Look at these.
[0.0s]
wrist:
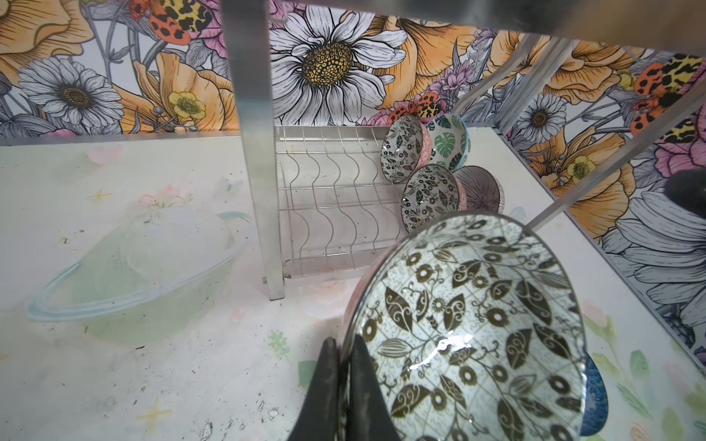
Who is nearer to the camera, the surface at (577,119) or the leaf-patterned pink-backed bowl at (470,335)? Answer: The leaf-patterned pink-backed bowl at (470,335)
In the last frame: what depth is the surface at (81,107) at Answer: 44.9cm
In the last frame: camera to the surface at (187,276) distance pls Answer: 35.4cm
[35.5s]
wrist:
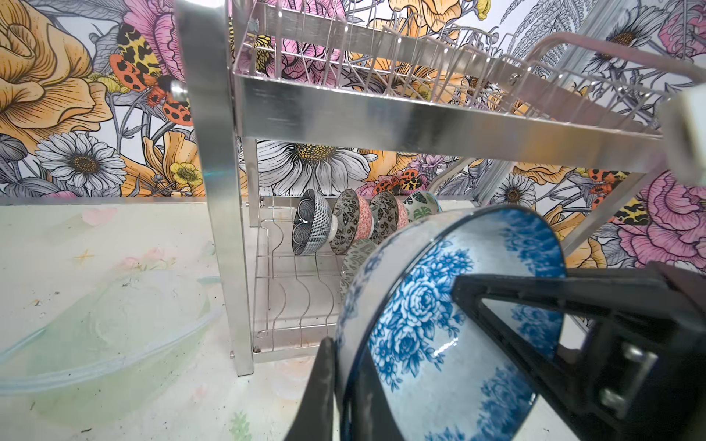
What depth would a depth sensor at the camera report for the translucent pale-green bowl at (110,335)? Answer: 34.1cm
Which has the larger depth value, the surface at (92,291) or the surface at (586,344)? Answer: The surface at (92,291)
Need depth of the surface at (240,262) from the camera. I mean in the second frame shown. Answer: 20.0cm
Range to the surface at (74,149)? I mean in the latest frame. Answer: 45.9cm
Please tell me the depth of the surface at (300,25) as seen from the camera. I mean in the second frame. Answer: 31.8cm
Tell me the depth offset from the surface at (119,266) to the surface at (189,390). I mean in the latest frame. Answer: -9.3cm
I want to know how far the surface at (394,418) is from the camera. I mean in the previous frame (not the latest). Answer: 12.2cm
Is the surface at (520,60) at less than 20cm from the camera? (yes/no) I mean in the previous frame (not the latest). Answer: No
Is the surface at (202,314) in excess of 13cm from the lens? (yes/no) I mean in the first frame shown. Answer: Yes
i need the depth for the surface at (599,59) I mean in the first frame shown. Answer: 55.1cm
